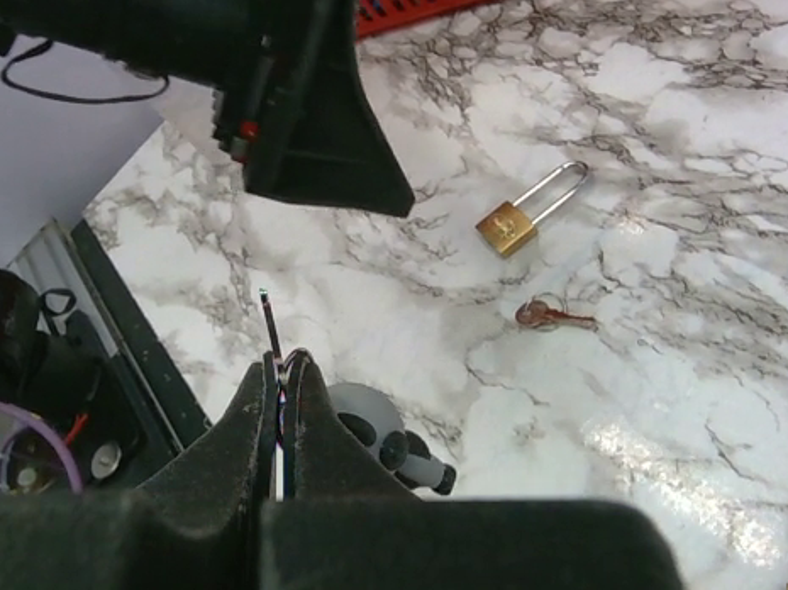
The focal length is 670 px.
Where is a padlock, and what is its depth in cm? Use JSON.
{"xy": [505, 229], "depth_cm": 40.3}
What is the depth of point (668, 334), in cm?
32.7
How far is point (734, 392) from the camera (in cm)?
29.8
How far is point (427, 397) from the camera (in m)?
0.385
